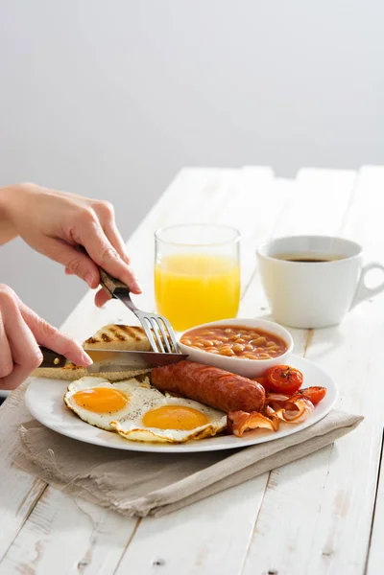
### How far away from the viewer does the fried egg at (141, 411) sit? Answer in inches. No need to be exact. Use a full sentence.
Along the camera's viewing axis, the fried egg at (141, 411) is 42 in out.

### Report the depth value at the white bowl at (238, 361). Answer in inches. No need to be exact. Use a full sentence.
The white bowl at (238, 361) lies at roughly 44 in from the camera.

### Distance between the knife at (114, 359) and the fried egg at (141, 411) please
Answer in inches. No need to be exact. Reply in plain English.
Straight-line distance, the knife at (114, 359) to the fried egg at (141, 411): 3 in.

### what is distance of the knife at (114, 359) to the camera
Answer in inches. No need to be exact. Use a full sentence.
Looking through the camera, the knife at (114, 359) is about 44 in away.

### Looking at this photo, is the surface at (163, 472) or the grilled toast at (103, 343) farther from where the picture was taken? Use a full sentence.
Ranking the surface at (163, 472) and the grilled toast at (103, 343) by depth, the farther comes out as the grilled toast at (103, 343).

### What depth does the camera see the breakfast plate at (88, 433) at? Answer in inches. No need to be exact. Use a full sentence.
The breakfast plate at (88, 433) has a depth from the camera of 41 in.

